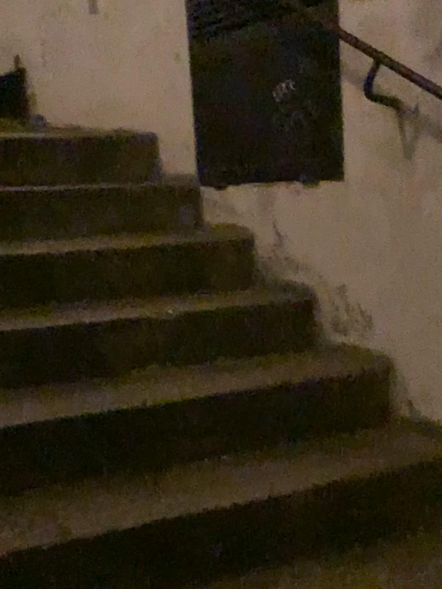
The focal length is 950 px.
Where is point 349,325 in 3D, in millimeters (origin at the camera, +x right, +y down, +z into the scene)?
(360, 86, 2663)

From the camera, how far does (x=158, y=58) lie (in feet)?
11.1

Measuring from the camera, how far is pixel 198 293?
285 cm

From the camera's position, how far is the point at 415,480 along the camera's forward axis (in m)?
2.27

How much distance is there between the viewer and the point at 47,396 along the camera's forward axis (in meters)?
2.28

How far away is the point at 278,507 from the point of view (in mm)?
2088

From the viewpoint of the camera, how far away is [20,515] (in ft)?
6.36

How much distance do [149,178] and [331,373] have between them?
121cm

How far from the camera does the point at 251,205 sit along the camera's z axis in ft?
9.82

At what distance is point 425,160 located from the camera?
92.1 inches

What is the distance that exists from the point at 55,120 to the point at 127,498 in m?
2.47

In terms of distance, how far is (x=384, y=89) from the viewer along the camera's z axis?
243cm

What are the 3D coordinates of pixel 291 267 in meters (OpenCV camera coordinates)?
(0.21, -0.08, 2.85)

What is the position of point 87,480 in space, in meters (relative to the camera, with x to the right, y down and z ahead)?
(-0.30, 0.42, 2.12)
